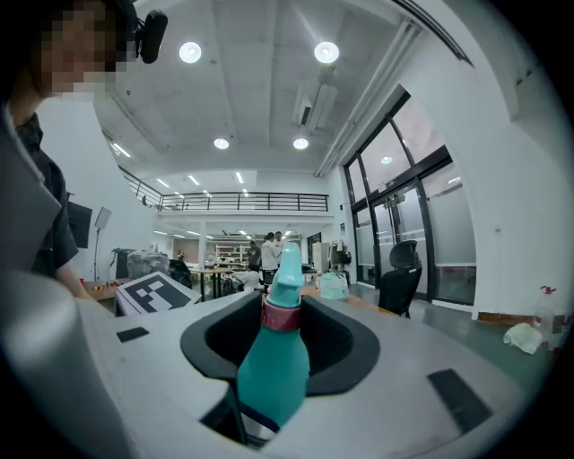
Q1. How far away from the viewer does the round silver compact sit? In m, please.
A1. not in this picture

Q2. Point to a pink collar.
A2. (282,316)

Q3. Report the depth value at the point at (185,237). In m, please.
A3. ~5.13 meters

